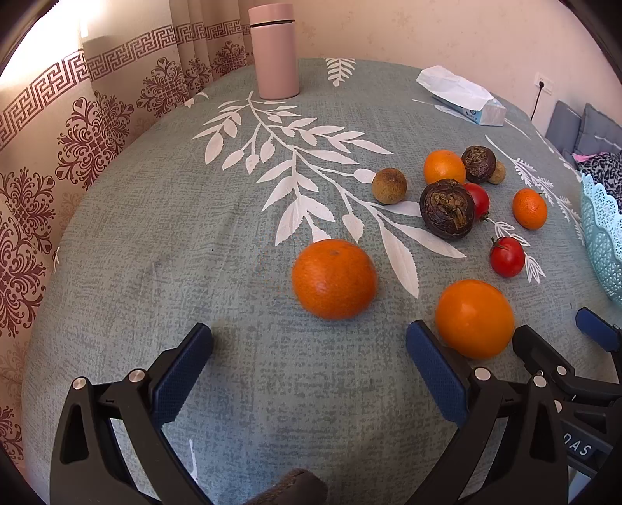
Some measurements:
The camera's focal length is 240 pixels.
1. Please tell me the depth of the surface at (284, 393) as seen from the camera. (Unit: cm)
Along the camera's viewing axis, the surface at (284, 393) is 9.4 cm out.
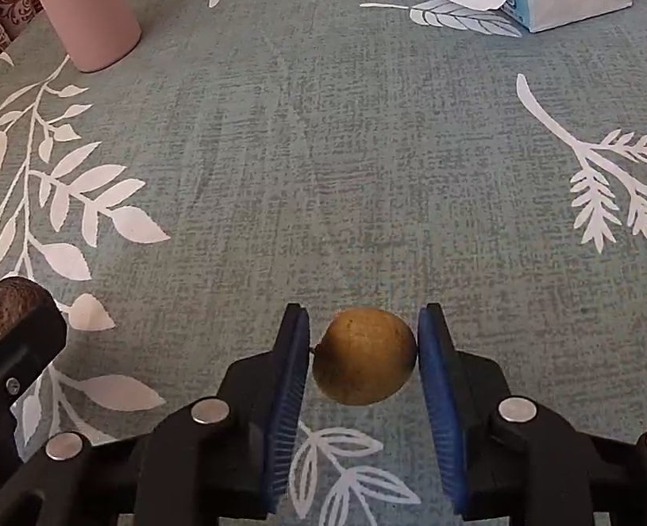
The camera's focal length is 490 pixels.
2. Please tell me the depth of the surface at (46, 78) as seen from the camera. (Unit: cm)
Along the camera's viewing axis, the surface at (46, 78) is 34.9 cm out.
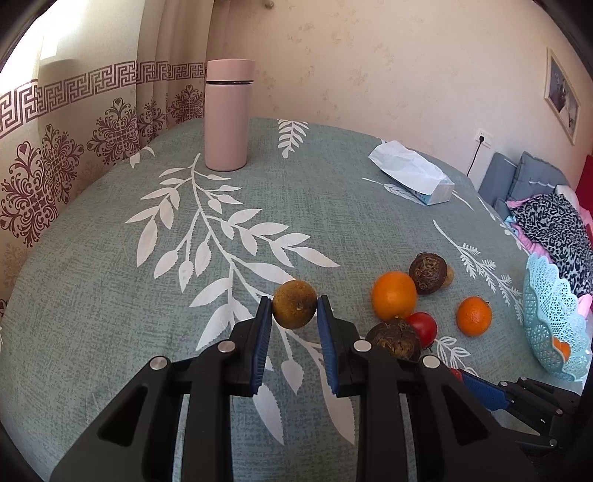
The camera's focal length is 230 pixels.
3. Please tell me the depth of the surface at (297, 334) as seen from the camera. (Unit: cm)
Along the camera's viewing axis, the surface at (297, 334) is 14.8 cm out.
